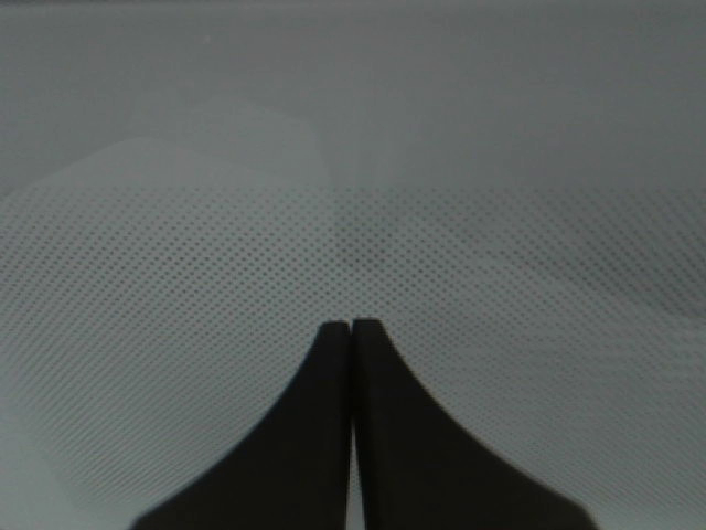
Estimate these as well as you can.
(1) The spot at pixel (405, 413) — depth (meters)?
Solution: approx. 0.081 meters
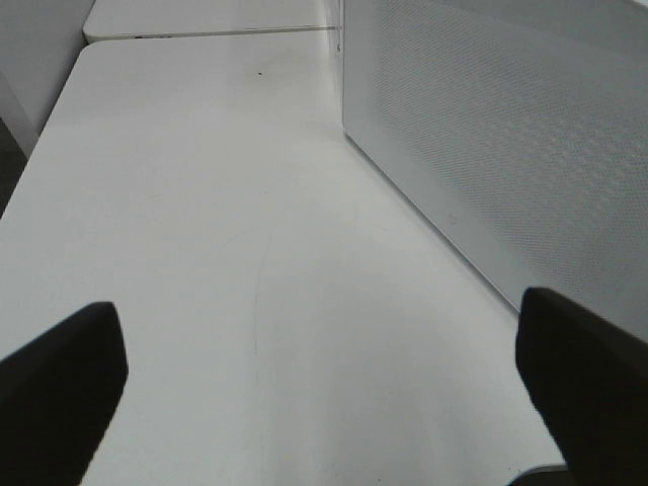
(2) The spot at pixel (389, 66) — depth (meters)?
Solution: approx. 0.412 meters
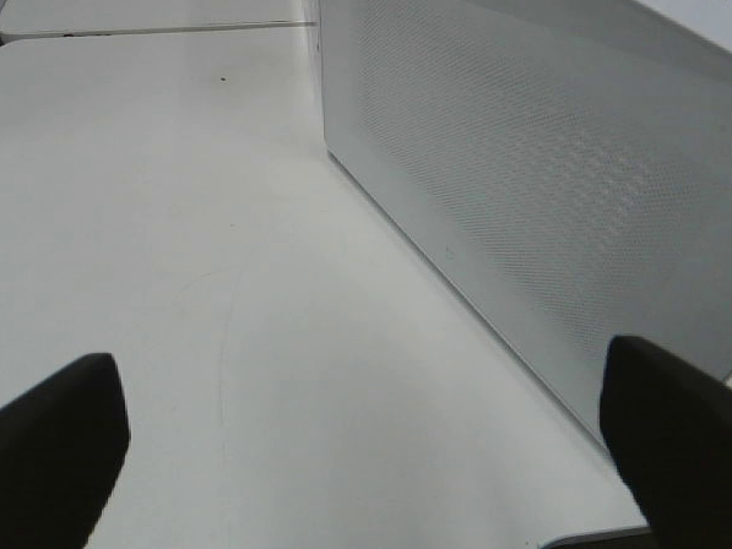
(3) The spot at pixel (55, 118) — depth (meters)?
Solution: approx. 0.575 meters
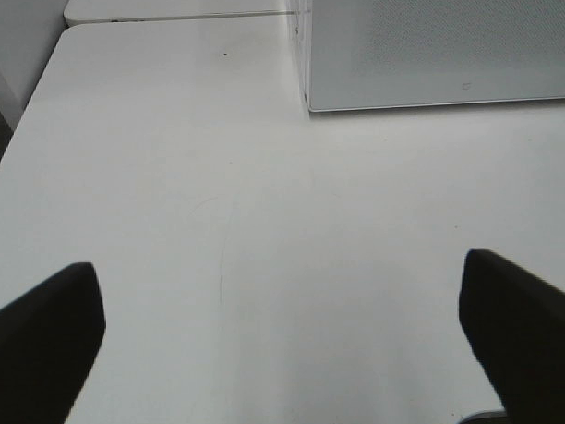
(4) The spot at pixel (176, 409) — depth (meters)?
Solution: approx. 0.340 meters
